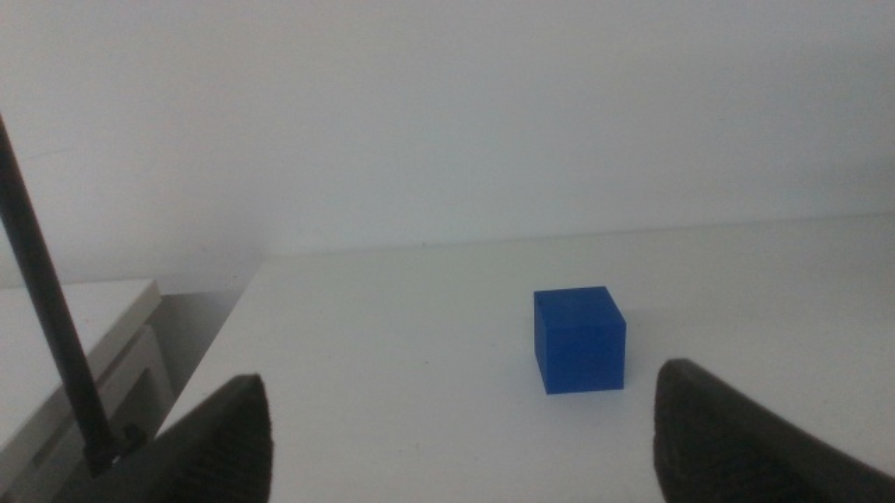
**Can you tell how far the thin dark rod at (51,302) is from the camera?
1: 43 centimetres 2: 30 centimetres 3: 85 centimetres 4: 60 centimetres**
1

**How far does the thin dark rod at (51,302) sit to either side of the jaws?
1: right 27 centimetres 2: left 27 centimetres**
2

